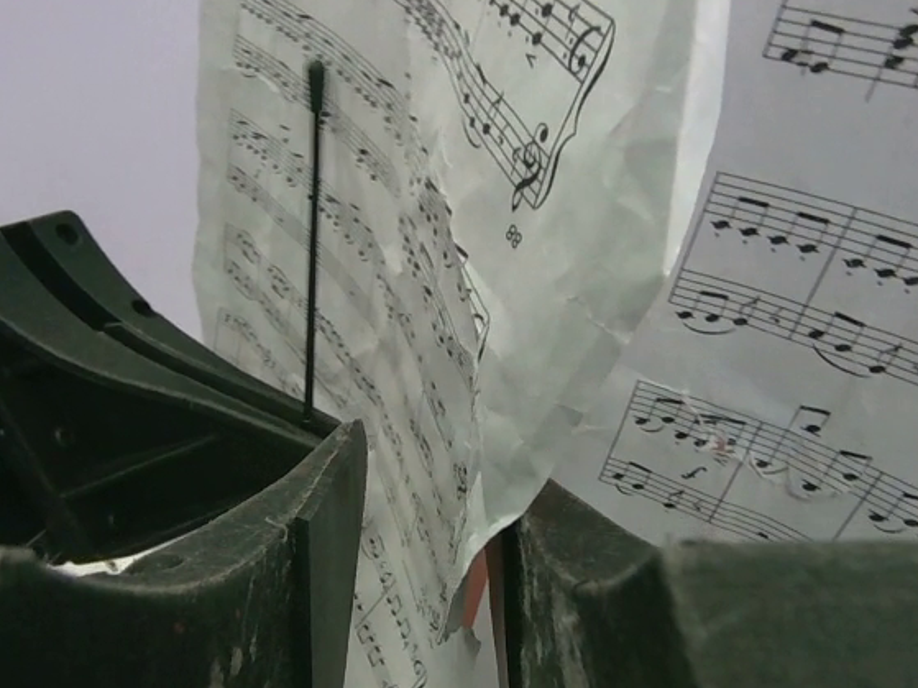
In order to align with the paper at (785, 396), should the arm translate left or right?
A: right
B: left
A: right
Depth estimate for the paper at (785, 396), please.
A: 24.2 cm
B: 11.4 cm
B: 11.4 cm
